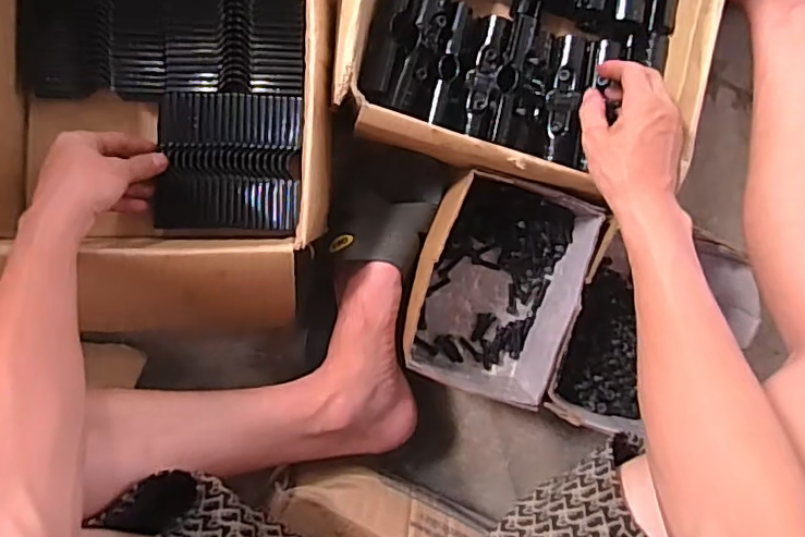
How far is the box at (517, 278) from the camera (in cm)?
61.2
